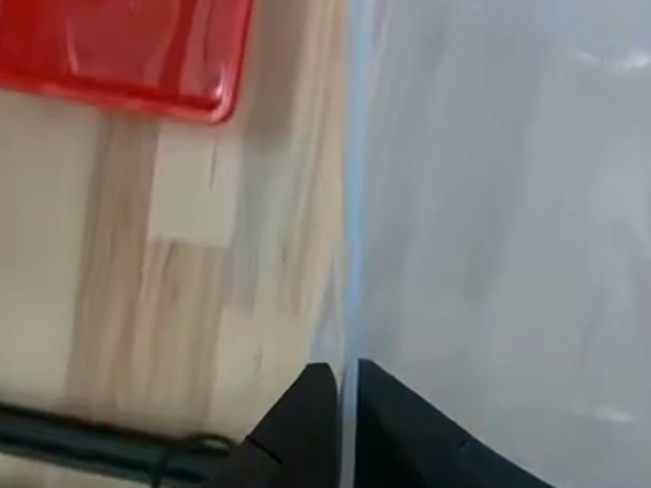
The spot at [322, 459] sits 0.068 m from the camera.
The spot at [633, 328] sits 0.303 m from the camera.
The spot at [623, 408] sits 0.306 m from the camera.
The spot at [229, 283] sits 0.314 m from the camera.
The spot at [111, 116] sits 0.310 m from the camera.
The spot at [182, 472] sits 0.310 m from the camera.
